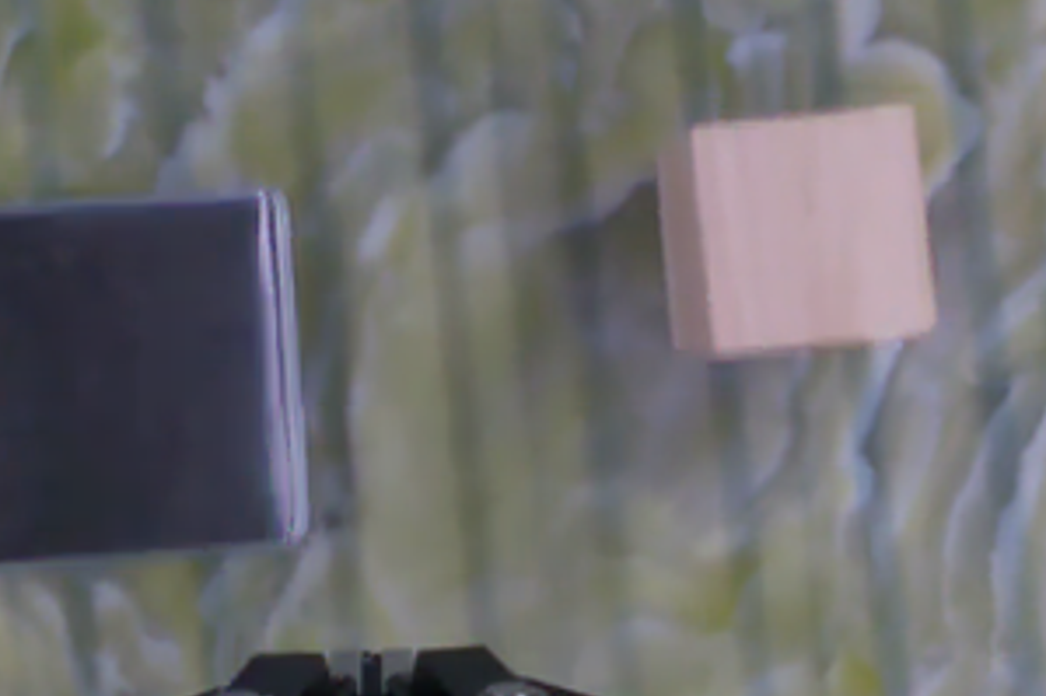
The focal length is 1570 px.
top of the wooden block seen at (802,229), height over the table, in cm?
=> It reaches 5.6 cm.
